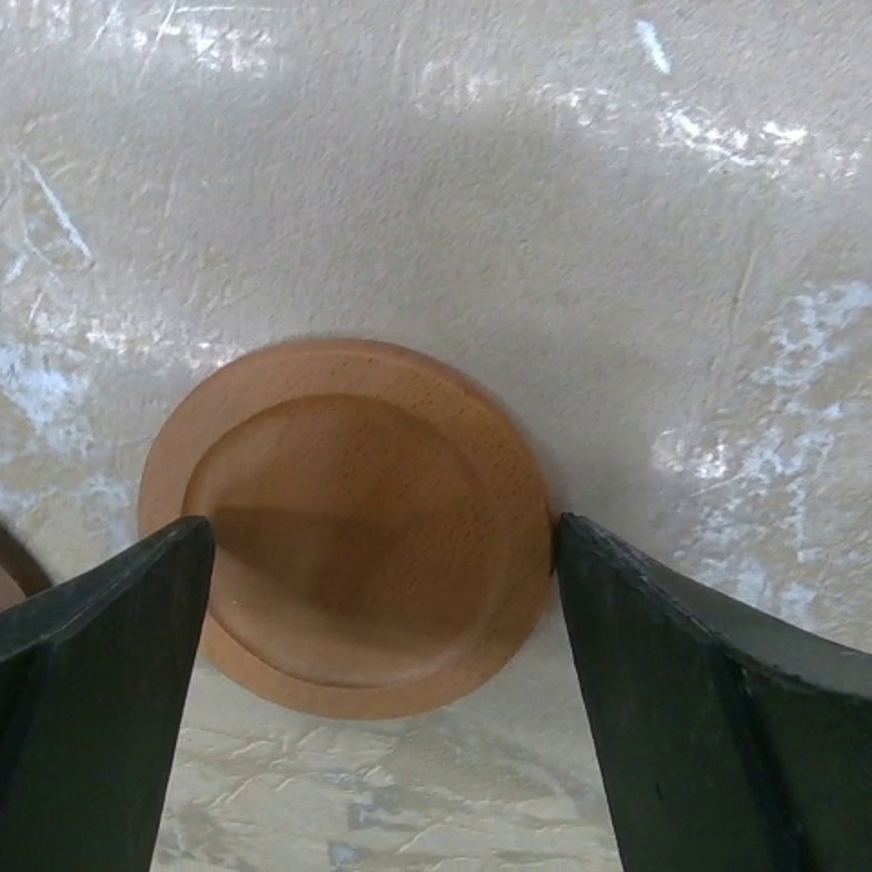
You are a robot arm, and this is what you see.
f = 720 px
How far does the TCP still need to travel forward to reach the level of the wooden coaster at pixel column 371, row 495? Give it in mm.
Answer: 5 mm
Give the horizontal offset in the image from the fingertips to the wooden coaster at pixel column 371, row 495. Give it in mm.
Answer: left 2 mm
